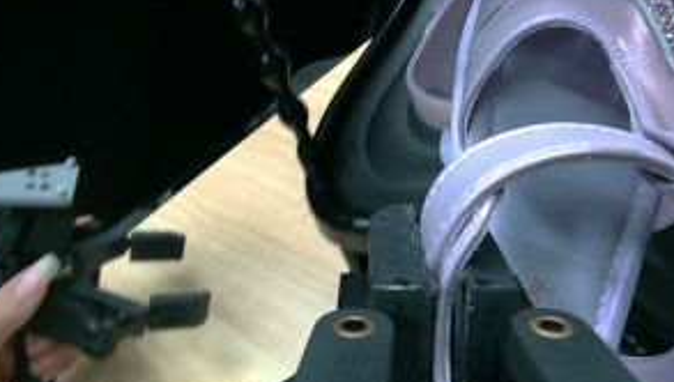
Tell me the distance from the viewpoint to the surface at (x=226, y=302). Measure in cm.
~39.1cm.
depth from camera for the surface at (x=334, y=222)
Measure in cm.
~26.8cm.
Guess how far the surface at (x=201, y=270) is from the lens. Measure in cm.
~43.0cm.
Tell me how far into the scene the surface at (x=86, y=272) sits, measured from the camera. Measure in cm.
~35.3cm.
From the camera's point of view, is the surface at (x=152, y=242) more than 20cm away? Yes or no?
Yes.
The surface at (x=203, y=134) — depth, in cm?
~135.9cm.
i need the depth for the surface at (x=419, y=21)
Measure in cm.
~32.0cm.
